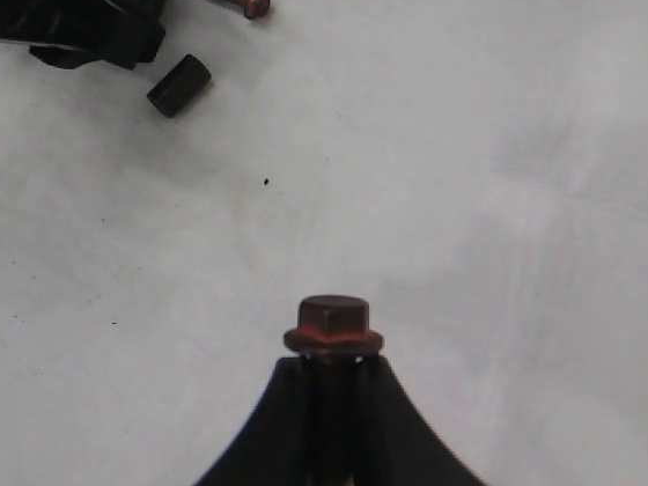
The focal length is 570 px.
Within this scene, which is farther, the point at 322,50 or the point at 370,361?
the point at 322,50

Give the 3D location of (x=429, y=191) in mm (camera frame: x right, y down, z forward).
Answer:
(59, -29, 315)

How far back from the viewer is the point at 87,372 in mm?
299

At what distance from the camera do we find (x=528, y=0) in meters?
0.335

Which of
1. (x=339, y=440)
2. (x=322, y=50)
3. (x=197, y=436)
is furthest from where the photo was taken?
(x=322, y=50)

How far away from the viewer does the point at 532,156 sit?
31.8cm

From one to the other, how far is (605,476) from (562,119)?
0.189 meters

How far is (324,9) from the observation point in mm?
336

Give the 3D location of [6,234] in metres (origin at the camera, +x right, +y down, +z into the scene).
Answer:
(-0.172, -0.005, 0.313)

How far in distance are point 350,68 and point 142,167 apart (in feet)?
0.430

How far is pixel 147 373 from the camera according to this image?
11.78 inches

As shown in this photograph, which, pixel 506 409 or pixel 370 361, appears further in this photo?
pixel 506 409

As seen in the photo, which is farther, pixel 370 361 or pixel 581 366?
pixel 581 366

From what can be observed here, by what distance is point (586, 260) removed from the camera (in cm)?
30.7

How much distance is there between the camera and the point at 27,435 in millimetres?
294

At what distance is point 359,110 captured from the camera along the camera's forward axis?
0.324 meters

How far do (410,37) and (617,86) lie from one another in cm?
12.2

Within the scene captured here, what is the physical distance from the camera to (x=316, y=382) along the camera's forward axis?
10.5cm

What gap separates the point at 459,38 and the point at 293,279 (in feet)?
0.563

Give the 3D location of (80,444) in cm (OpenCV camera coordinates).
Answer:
(-12.2, 10.1, 29.3)

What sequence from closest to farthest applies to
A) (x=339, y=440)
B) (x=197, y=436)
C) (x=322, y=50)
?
(x=339, y=440) < (x=197, y=436) < (x=322, y=50)

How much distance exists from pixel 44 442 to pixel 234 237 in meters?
0.139

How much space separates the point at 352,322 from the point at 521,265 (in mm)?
225
